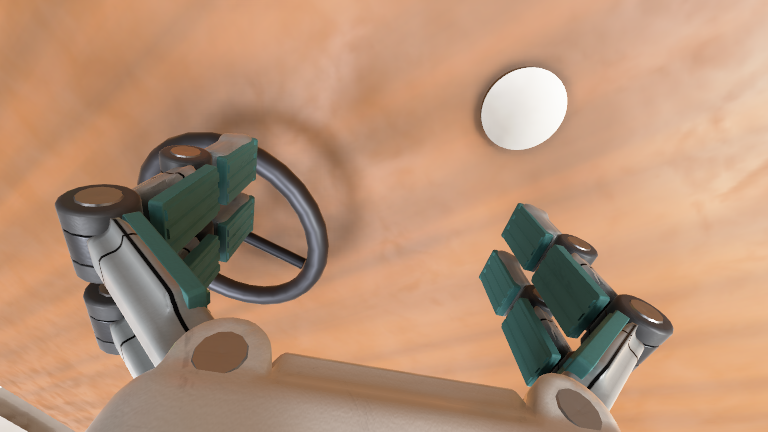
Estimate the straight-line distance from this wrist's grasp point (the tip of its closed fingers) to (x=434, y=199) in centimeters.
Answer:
7.5

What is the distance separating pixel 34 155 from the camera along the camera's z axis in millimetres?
260

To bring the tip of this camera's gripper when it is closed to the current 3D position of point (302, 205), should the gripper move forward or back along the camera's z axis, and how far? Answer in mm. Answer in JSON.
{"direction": "forward", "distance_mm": 31}

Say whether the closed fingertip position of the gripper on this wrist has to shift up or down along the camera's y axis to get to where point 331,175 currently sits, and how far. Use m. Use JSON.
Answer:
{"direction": "up", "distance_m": 0.029}

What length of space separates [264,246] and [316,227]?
4.5cm

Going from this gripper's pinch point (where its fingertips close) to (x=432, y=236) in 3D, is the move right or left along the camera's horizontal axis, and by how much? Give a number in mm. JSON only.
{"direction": "right", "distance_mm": 37}

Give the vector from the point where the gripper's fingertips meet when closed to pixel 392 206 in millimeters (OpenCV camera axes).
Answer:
(7, -7, 73)

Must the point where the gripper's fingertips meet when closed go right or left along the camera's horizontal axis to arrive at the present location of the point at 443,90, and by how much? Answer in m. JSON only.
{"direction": "right", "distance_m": 0.035}

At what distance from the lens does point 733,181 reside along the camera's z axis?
0.173 meters

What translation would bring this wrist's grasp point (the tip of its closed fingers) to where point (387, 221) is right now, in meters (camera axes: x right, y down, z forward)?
(0.004, 0.004, 0.080)

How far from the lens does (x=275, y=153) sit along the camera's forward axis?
21.7cm

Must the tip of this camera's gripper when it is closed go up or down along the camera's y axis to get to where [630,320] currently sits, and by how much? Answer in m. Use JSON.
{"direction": "down", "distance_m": 0.029}

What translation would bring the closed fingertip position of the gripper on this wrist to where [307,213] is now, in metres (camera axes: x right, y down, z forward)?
(-0.044, -0.001, 0.033)

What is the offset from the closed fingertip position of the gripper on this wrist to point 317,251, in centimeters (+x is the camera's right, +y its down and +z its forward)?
(-4.1, 2.3, 4.6)

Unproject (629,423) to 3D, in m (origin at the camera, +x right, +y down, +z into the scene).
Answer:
(0.238, 0.201, 0.297)

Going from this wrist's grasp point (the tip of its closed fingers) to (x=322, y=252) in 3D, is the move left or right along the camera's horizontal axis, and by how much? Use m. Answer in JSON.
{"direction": "left", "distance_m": 0.039}

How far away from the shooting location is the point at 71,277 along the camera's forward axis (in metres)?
0.344

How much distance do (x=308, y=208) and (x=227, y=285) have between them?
0.355ft

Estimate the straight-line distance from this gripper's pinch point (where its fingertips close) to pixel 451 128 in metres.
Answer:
0.078
